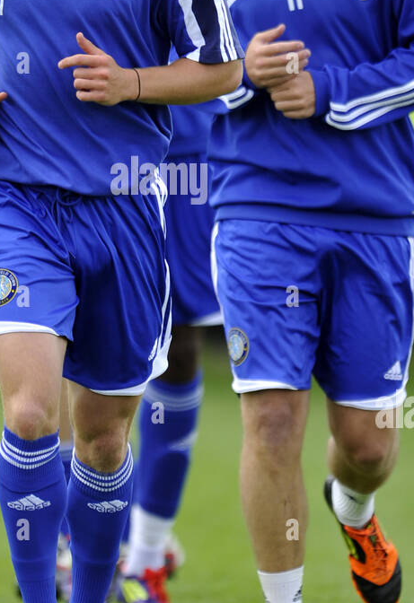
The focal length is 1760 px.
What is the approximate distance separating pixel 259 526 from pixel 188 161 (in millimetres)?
1471

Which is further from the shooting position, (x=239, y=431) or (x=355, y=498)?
(x=239, y=431)

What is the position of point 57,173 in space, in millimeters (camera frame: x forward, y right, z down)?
(4088, -350, -299)

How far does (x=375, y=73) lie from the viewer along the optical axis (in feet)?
15.3

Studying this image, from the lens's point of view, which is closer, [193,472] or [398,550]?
[398,550]

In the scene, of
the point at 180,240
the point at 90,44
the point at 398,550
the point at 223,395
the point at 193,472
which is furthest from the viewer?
the point at 223,395

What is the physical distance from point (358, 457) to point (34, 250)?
1.30 meters

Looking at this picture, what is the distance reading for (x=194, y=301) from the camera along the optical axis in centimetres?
561

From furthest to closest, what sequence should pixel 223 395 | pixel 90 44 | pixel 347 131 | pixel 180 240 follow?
pixel 223 395 > pixel 180 240 > pixel 347 131 > pixel 90 44

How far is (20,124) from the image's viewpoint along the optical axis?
4127mm

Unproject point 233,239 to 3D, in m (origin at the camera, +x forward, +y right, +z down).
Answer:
(4.74, 0.07, -0.17)

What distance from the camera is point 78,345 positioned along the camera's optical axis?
4.18 m

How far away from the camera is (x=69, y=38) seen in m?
4.08

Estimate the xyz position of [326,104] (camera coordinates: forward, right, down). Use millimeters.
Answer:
(4617, 315, -519)

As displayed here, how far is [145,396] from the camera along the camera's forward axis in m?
5.77

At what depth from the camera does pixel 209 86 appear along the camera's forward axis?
13.7ft

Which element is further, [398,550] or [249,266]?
[398,550]

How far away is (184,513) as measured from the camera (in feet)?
24.8

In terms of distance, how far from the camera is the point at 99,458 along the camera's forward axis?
4211 millimetres

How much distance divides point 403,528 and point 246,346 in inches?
109

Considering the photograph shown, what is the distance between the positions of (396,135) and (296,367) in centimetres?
75

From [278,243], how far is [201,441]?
517cm

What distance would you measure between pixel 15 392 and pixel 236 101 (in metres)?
1.22
